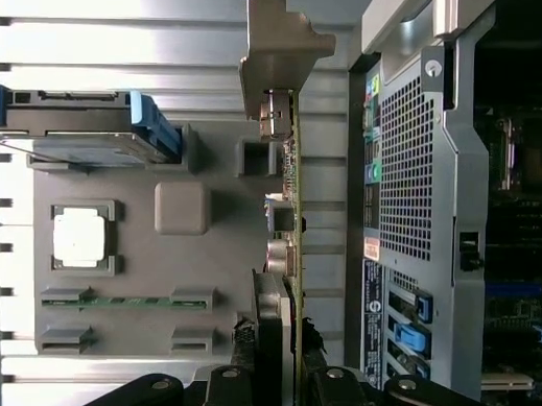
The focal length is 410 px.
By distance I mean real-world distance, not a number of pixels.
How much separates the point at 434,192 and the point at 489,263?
0.582 feet

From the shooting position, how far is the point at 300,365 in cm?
12.5

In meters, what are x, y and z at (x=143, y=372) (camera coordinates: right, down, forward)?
(-0.115, 0.153, 0.361)

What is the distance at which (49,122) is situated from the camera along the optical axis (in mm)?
208

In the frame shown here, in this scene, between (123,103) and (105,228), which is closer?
(123,103)

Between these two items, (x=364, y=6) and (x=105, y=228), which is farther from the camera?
(x=364, y=6)

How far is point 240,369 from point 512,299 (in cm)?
34.2

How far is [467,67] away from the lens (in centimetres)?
22.4

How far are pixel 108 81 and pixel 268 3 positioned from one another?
0.949 feet

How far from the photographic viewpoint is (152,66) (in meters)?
0.365

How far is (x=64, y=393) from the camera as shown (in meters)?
0.357

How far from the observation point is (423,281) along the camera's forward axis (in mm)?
241

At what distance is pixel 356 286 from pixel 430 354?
134 millimetres

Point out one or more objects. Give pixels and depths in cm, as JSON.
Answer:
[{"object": "tray", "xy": [219, 276], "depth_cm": 36.2}, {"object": "cooler", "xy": [274, 317], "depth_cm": 13.2}]

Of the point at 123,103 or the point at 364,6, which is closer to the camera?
the point at 123,103

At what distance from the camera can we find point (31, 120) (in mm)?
207

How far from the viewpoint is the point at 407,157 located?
0.270 metres

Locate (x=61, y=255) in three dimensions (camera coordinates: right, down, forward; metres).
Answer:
(-0.177, 0.044, 0.337)
